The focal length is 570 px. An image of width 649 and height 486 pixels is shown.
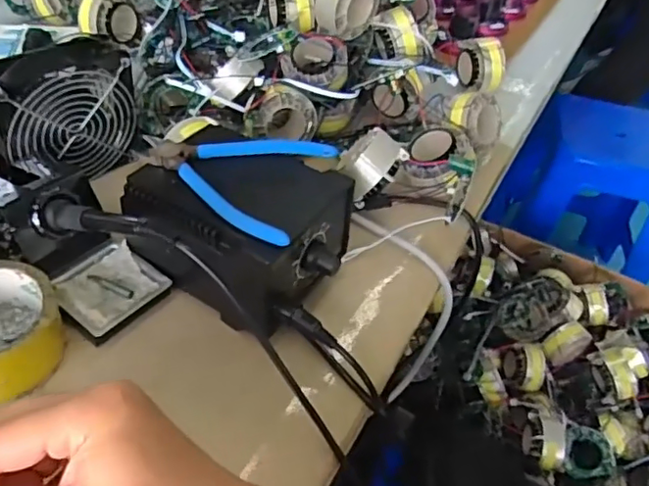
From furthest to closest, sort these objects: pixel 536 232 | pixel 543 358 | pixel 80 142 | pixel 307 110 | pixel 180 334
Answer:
pixel 536 232 > pixel 543 358 > pixel 307 110 > pixel 80 142 > pixel 180 334

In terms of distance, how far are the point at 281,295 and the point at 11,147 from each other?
24.8 cm

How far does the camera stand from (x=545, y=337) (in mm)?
856

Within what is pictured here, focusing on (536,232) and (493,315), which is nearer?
(493,315)

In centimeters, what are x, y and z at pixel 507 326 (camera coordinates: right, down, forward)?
(26.0, 11.9, 83.6)

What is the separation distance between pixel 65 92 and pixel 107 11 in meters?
0.200

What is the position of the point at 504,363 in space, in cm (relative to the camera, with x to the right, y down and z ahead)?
(26.5, 17.6, 86.9)

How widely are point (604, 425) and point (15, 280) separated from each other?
760mm

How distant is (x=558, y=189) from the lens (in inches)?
52.92

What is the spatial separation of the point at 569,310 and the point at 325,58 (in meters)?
0.554

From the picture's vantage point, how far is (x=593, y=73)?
6.235 feet

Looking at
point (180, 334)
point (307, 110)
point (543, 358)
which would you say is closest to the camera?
point (180, 334)

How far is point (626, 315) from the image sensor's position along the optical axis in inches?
37.61

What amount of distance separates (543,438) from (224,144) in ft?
1.921

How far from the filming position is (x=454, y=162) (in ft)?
1.588

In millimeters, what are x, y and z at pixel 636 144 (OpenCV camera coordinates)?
(708, -225, 1323)

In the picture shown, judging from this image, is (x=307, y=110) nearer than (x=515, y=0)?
Yes

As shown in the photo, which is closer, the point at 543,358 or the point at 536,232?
the point at 543,358

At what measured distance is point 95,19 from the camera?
0.603 m

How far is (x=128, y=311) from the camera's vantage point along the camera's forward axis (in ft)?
1.346

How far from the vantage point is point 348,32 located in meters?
0.574

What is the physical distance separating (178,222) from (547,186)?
1.141 metres

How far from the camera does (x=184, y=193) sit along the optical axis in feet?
1.318
